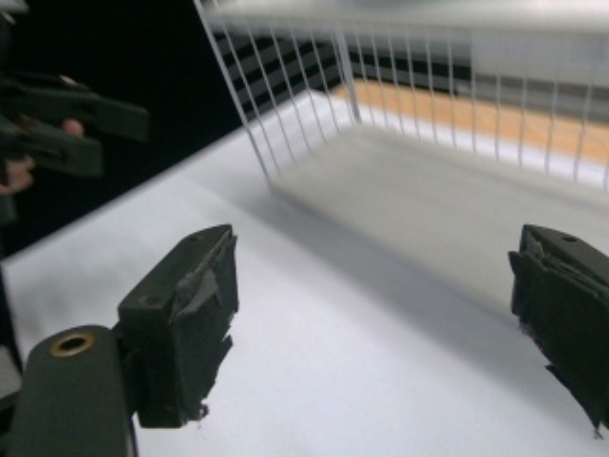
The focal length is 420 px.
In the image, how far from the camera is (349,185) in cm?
43.8

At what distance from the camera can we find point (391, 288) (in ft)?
1.099

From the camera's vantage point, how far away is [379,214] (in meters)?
0.389

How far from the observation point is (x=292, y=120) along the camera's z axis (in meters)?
0.599

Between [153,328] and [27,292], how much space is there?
49.1cm

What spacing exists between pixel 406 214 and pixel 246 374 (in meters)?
0.195

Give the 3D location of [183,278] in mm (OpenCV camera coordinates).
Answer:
(-22, 9, 77)

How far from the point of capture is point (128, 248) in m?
0.484

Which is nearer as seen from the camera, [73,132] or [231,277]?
[231,277]

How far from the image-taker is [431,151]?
44.0 centimetres

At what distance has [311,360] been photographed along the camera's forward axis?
0.308m

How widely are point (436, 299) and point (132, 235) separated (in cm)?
36.2

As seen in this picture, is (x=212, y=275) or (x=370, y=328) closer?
(x=212, y=275)

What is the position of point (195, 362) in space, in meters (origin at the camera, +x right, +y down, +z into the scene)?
(-0.020, 0.024, 0.077)

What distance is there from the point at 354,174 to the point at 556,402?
28.8cm

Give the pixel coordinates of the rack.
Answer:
[509,105]

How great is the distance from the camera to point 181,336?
0.237ft

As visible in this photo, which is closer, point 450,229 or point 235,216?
point 450,229
